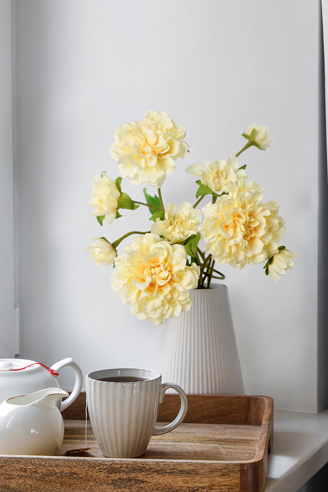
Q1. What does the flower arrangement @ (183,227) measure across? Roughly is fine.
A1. 30 cm

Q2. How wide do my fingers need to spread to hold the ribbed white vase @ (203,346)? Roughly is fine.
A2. 11 cm

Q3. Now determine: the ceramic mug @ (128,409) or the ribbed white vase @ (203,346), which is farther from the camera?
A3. the ribbed white vase

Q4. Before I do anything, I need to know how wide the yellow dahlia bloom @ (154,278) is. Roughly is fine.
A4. 11 cm

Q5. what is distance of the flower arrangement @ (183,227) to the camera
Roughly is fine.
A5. 109 cm

